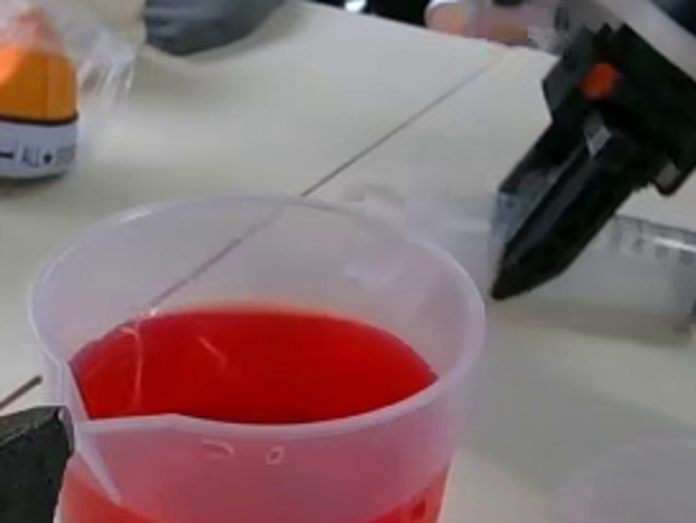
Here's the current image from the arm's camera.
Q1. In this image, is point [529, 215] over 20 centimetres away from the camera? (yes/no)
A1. yes

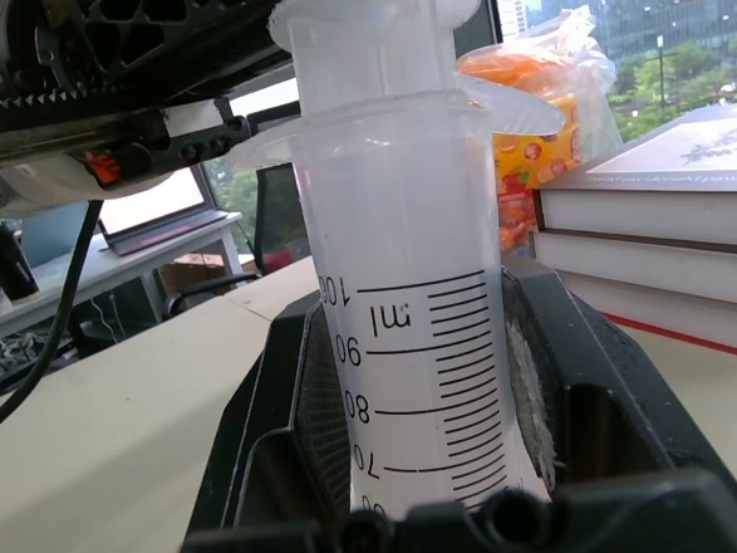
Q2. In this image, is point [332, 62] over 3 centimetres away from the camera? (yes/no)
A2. yes

